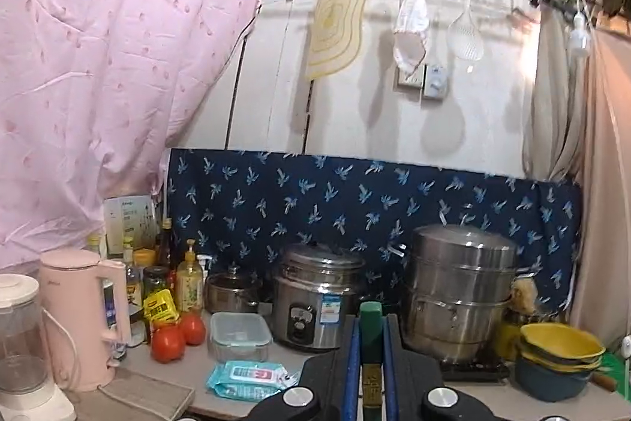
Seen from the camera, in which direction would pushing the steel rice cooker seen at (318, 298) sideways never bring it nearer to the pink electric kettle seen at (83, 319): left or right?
Right.
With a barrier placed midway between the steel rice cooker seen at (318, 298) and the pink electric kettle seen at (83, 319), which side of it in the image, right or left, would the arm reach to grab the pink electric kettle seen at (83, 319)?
Left.
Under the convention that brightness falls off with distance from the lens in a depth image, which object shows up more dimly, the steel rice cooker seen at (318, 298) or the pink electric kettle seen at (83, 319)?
The steel rice cooker.
